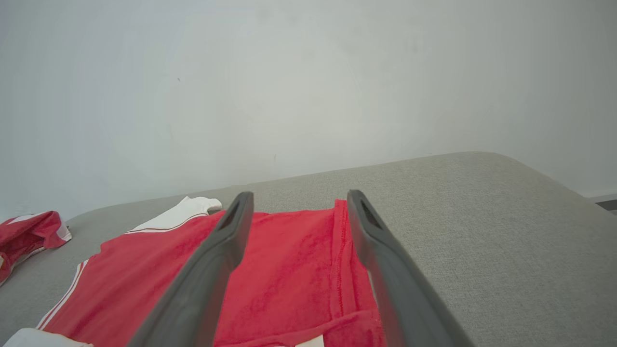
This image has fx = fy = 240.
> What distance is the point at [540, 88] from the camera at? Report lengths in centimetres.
53.8 cm
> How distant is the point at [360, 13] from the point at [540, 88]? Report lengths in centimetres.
46.1 cm
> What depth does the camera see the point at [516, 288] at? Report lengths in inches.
8.0 in
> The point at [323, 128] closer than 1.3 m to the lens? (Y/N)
Y
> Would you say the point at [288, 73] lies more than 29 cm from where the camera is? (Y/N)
Y
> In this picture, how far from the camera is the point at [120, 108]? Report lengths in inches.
24.7 in
